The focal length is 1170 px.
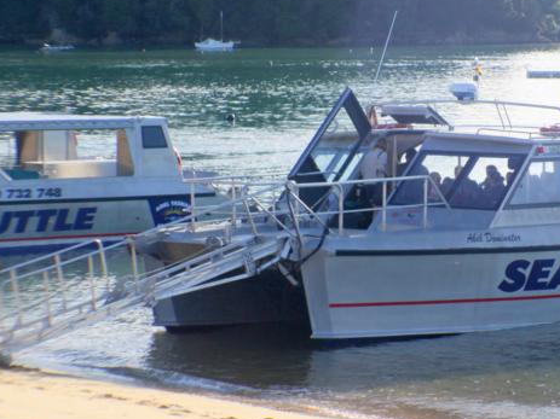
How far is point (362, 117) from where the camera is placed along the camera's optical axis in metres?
17.0

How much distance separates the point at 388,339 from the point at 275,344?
153cm

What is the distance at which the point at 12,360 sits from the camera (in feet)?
47.3

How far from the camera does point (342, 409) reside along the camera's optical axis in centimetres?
1312

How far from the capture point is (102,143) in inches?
1446

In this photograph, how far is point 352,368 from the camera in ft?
47.6

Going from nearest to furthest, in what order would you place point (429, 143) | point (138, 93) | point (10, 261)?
point (429, 143) < point (10, 261) < point (138, 93)

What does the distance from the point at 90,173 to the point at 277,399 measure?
34.5 feet

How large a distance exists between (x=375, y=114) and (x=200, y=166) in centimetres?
1653

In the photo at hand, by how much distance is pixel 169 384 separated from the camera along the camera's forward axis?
550 inches

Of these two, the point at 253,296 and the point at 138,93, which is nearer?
the point at 253,296

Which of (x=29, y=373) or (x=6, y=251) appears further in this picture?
(x=6, y=251)

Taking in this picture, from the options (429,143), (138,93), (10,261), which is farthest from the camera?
(138,93)

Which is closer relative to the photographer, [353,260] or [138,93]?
[353,260]

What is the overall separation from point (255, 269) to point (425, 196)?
2394 millimetres

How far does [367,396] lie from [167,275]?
3.11m

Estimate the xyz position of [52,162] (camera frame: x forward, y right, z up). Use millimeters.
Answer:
(22678, -4290, 903)

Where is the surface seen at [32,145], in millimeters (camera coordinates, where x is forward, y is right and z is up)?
(22631, -4665, 1221)

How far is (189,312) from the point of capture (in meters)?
16.3

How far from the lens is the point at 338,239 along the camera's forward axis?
14614 mm

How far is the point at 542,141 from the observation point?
1551cm

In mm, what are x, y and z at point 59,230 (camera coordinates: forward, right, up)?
(21868, -3993, -364)

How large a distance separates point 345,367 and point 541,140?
4066 mm
